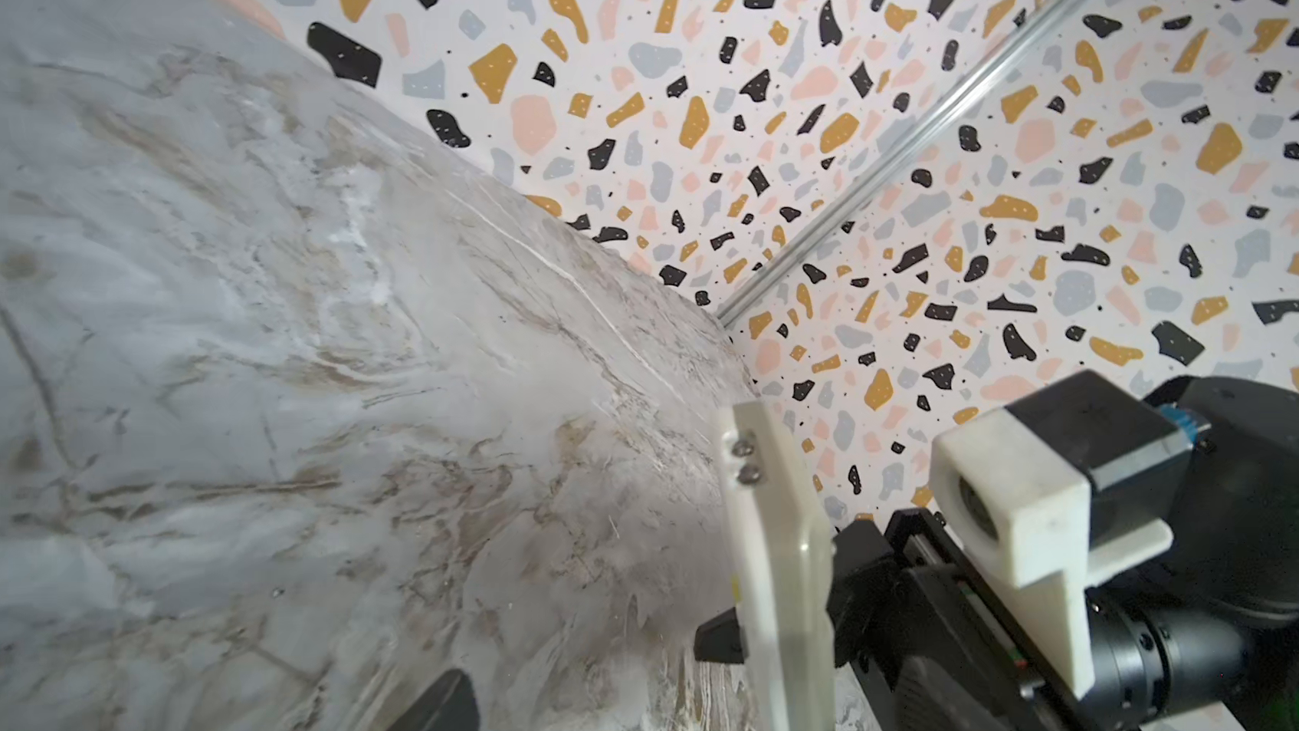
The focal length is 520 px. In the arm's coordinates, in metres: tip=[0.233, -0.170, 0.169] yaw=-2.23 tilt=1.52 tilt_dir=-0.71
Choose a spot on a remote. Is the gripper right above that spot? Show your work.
Remote: at (780, 597)
Spot straight below the gripper: below the picture
Offset right in the picture ≈ 0.007 m
Offset up in the picture ≈ 0.014 m
Picture right, in the arm's axes = (cos(yaw), sin(yaw)) = (cos(-2.23), sin(-2.23)) = (-0.612, -0.790)
Picture up, in the arm's axes = (-sin(yaw), cos(yaw)) = (0.790, -0.612)
Move = offset right × picture right + offset up × picture up = 0.007 × (-0.612, -0.790) + 0.014 × (0.790, -0.612) = (0.007, -0.014) m
Target = tip + move = (0.233, -0.170) + (0.007, -0.014) = (0.240, -0.184) m
Distance to move = √(0.007² + (-0.014)²) = 0.016 m
Lined up (within 0.02 m)? 0.016 < 0.02, so yes
